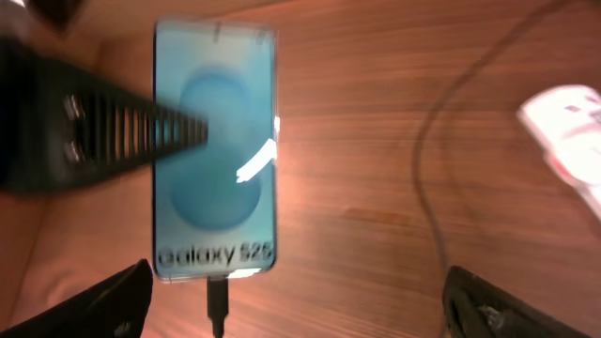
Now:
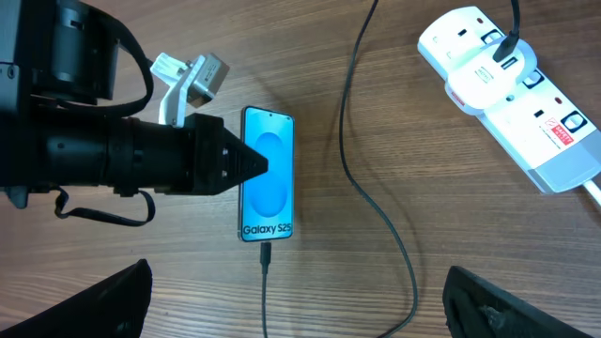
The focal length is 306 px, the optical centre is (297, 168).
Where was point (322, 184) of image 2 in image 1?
[402, 225]
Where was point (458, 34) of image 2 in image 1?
[565, 108]
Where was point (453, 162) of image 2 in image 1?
[543, 229]
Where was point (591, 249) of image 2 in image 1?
out of view
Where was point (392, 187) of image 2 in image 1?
[474, 241]
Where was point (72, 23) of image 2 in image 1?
moved
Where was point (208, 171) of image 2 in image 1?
moved
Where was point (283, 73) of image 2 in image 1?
[380, 118]
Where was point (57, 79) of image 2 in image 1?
moved
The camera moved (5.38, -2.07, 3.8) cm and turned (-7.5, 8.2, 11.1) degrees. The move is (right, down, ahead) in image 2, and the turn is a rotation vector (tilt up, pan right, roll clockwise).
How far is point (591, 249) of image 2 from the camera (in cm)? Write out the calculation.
Same point in image 1: out of view, so can't triangulate
Depth ≈ 28.4 cm
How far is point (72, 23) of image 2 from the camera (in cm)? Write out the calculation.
Same point in image 1: it moved, so can't triangulate
Depth ≈ 19.1 cm
